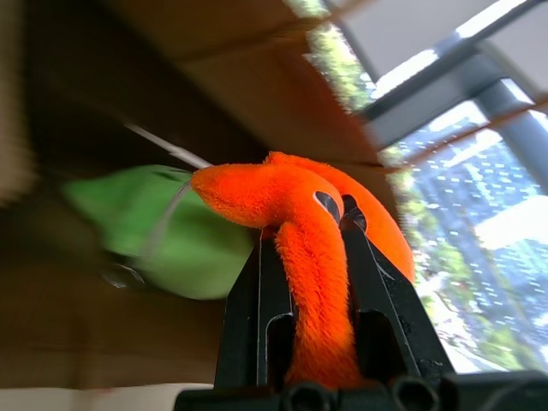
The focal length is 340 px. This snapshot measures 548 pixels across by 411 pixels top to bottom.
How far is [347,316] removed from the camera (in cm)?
6.3

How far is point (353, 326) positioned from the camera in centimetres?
6.3

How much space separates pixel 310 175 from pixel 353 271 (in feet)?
0.108

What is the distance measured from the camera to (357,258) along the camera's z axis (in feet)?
0.230

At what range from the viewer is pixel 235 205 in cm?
9.3

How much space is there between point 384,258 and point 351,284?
1.2 cm

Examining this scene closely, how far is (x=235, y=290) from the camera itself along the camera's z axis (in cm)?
7.1

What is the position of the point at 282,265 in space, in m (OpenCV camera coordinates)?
(0.003, 0.012, 0.071)

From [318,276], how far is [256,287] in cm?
1.3

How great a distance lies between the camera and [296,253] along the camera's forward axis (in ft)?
0.229

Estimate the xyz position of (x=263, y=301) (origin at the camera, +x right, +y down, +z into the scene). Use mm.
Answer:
(-1, 18, 64)

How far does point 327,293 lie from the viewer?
6.4 cm

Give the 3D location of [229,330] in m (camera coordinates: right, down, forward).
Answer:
(-0.008, 0.023, 0.063)

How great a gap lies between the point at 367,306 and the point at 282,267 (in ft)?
0.060

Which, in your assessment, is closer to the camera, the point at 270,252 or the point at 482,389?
the point at 482,389

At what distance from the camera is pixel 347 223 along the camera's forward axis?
0.083m

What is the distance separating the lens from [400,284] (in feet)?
0.220

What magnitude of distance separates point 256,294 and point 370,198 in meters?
0.069

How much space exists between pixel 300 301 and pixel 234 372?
1.7 centimetres

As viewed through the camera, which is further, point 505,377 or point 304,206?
point 304,206
